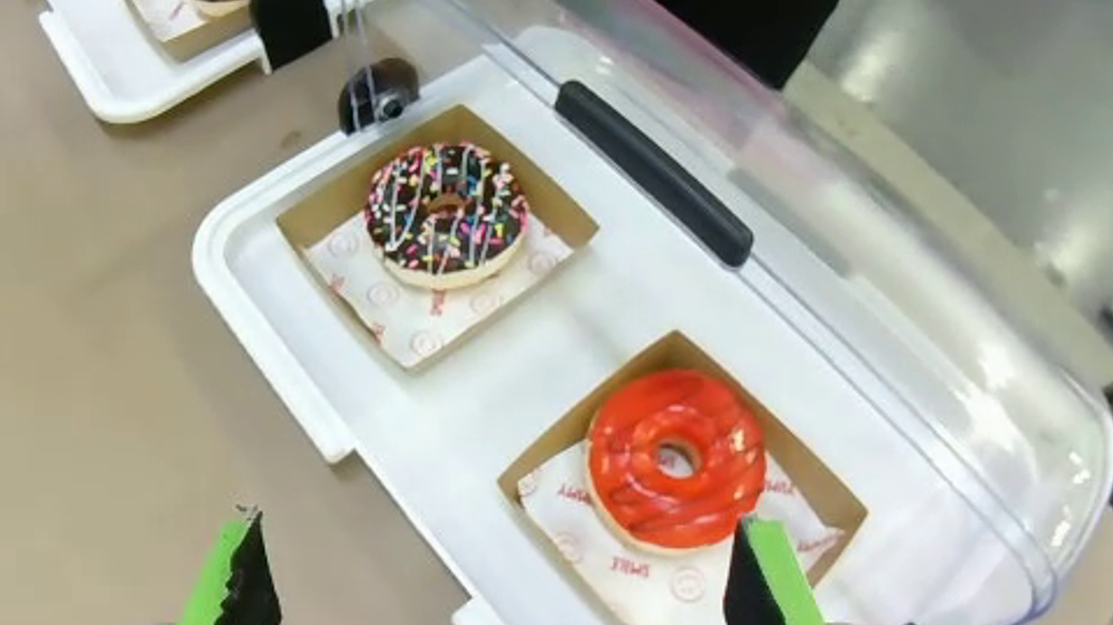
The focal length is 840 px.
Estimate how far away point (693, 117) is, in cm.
31.5
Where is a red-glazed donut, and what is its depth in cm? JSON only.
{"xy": [684, 410], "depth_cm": 40.7}
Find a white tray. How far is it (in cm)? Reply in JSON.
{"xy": [121, 73], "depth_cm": 58.8}
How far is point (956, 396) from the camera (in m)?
0.26
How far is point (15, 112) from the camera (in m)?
0.58
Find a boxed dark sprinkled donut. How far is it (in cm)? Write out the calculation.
Position in the image: (417, 310)
Edge pixels: (344, 303), (526, 158)
Span in the image = √((526 − 344)² + (303 − 158)²) = 233 px
True span ≈ 13.8 cm
Distance = focal length × true span / span in the image = 840 × 13.8 / 233 = 49.8 cm
